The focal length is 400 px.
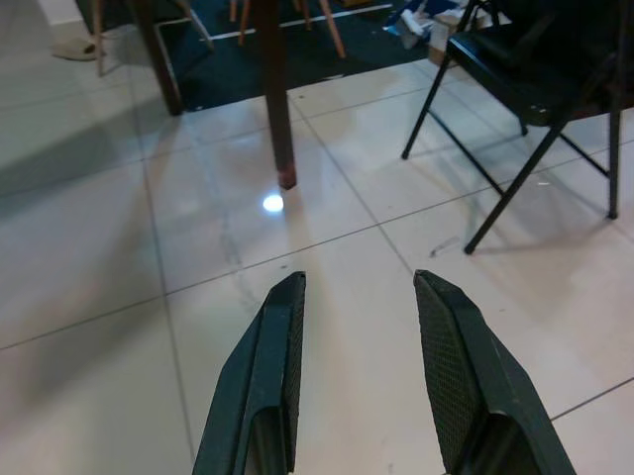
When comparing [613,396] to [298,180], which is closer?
[613,396]

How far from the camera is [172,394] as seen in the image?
77.8 cm

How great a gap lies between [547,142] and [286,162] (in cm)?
61.2

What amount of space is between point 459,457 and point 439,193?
3.568 ft

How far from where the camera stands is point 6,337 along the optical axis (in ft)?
2.834

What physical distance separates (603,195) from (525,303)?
45.0 cm

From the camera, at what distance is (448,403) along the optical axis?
8.1 centimetres

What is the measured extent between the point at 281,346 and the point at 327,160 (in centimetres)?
116.9

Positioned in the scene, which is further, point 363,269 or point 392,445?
point 363,269

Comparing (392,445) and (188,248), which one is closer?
(392,445)

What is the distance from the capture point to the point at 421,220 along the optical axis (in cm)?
104.6

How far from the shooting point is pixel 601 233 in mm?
981

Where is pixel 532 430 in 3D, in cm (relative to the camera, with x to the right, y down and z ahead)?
(3.5, 3.2, 6.4)

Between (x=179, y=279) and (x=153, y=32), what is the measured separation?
0.752m

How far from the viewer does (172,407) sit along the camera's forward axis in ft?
2.504

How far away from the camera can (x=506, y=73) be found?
32.25 inches

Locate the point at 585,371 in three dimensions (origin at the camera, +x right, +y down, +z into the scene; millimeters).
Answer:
(531, 273, 789)

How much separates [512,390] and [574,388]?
886mm

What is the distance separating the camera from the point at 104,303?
35.81 inches

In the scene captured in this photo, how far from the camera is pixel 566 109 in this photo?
73.8cm

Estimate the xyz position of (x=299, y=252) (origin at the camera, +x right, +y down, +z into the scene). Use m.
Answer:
(-0.045, 0.047, 0.989)
